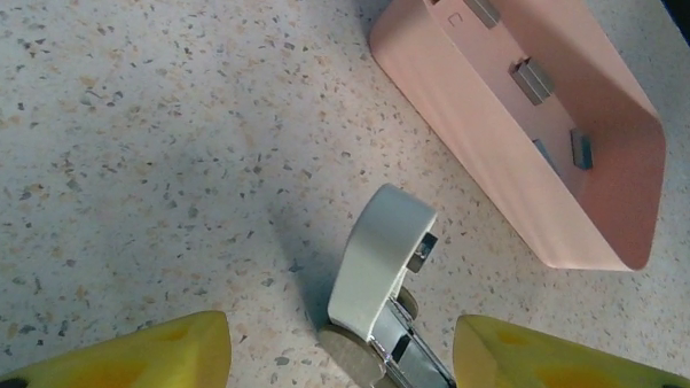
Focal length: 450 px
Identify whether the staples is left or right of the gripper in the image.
right
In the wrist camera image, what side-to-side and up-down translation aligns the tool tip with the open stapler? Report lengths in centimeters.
right 0.9 centimetres and up 0.5 centimetres
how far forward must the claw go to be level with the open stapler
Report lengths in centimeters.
1.7 centimetres
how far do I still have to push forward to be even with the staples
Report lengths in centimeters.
21.0 centimetres
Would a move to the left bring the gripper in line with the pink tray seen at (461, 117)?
no
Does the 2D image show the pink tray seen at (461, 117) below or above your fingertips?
above
